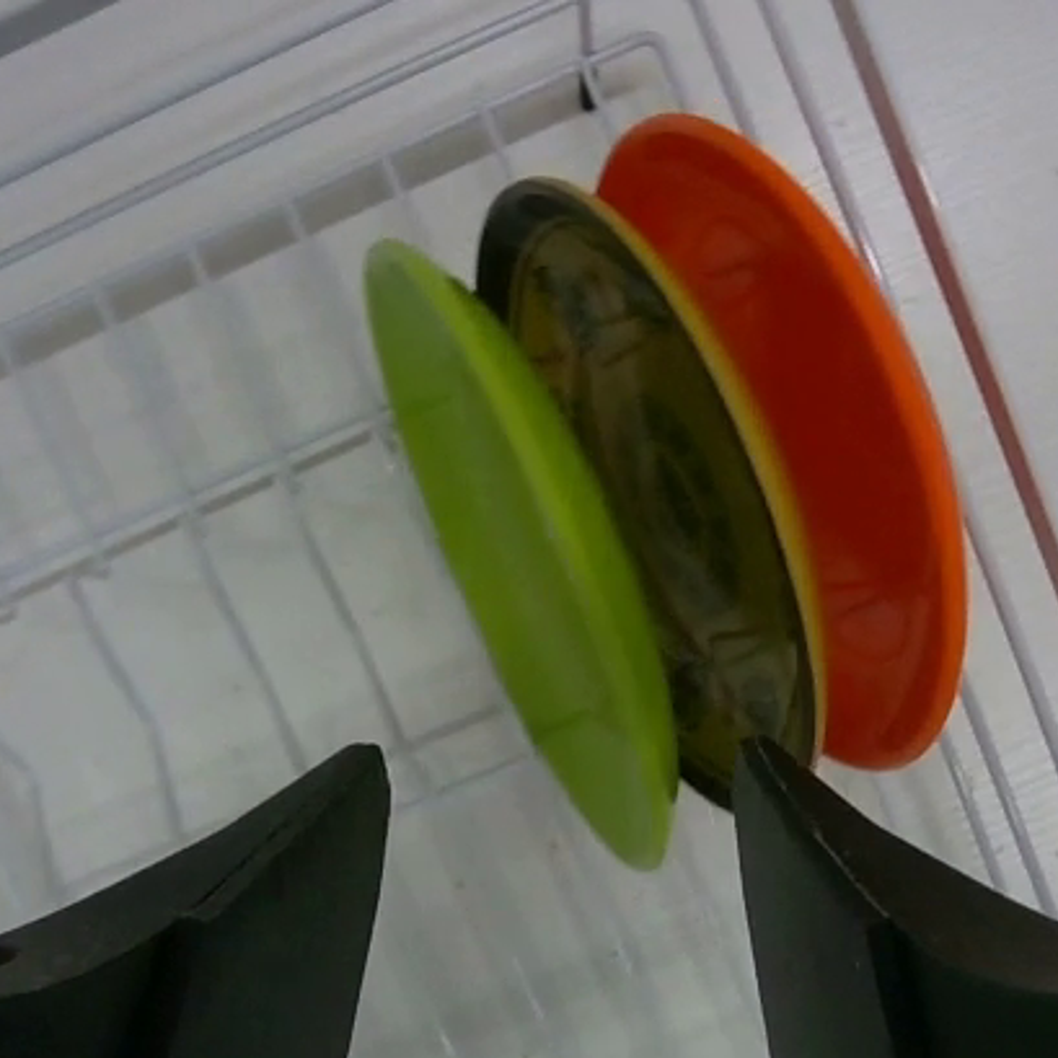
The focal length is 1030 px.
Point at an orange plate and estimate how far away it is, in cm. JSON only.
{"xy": [787, 296], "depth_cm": 17.4}
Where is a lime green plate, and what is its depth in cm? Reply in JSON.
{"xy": [430, 324], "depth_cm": 19.0}
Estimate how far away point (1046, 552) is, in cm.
30.9
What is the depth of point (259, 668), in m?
0.31
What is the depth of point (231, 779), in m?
0.32
